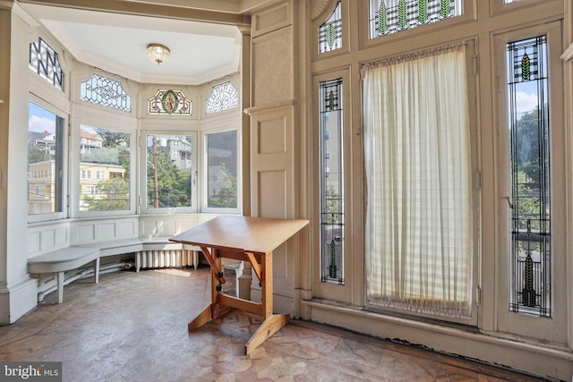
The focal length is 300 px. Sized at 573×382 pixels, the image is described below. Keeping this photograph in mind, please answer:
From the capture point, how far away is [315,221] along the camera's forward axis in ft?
10.2

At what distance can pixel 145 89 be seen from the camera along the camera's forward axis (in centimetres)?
542

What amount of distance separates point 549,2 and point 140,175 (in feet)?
18.5

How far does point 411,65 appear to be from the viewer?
2.62 metres

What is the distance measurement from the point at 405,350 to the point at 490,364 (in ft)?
1.97

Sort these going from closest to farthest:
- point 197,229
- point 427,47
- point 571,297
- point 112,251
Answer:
point 571,297 → point 427,47 → point 197,229 → point 112,251

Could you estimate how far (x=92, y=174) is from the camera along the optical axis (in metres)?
4.82

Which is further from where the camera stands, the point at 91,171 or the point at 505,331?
the point at 91,171

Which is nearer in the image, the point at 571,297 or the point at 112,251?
the point at 571,297

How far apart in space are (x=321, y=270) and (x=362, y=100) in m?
1.73

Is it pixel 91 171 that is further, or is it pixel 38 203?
pixel 91 171

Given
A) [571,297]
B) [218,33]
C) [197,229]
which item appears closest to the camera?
[571,297]

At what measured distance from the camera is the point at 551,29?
2.16m

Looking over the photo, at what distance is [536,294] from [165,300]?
12.2ft

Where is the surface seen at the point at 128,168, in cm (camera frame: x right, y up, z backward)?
(-278, 39, -529)

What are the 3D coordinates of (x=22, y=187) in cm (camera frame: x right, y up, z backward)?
(-288, 4, -329)

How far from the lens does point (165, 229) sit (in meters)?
5.40

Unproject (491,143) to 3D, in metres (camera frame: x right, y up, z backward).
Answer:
(1.59, 0.37, -2.32)

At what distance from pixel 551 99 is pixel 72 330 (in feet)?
14.7

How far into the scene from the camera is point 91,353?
246 centimetres

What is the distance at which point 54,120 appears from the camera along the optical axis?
4.15 m

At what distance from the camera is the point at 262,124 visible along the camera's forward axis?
337cm

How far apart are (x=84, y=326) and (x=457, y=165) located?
3747mm
